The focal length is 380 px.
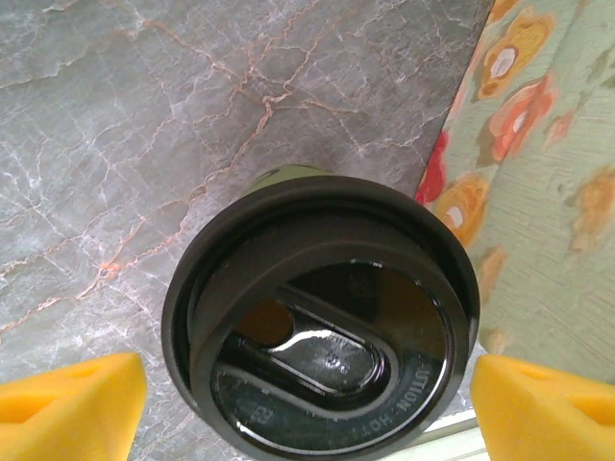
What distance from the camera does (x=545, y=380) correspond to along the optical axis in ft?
0.245

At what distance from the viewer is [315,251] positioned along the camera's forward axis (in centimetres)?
8.2

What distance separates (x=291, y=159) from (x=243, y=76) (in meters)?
0.046

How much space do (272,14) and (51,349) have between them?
221 mm

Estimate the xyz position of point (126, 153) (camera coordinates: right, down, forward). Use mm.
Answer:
(-88, -39, 188)

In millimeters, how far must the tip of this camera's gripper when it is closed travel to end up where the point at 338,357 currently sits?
9

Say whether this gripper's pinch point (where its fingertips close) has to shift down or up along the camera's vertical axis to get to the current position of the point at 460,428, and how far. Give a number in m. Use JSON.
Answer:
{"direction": "down", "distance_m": 0.111}

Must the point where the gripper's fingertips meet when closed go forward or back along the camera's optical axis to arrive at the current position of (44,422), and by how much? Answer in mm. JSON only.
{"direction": "back", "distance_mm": 32}

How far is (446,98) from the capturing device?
194 mm

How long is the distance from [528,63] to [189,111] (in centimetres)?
14.8

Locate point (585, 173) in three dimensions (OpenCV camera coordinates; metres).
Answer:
(0.082, -0.017, 0.108)

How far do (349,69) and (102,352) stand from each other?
213mm

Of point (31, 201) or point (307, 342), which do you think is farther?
point (31, 201)

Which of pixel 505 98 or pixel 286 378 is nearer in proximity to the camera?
pixel 286 378

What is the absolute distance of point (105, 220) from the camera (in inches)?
7.79

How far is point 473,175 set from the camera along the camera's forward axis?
0.161m

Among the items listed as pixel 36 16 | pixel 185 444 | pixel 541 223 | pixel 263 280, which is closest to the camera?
pixel 263 280

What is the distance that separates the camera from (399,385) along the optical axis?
0.101m

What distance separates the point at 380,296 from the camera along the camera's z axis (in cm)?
9.1

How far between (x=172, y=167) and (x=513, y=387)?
17.2cm

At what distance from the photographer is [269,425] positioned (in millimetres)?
102

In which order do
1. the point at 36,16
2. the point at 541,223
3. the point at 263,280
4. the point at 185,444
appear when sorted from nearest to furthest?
1. the point at 263,280
2. the point at 541,223
3. the point at 36,16
4. the point at 185,444

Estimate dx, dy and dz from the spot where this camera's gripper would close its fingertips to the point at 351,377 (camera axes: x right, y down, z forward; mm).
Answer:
(12, 4, 7)

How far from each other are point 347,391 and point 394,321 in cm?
2.5

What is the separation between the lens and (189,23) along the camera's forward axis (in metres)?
0.171

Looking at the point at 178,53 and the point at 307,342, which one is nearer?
the point at 307,342

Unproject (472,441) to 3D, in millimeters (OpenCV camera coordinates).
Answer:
(125, 155, 277)
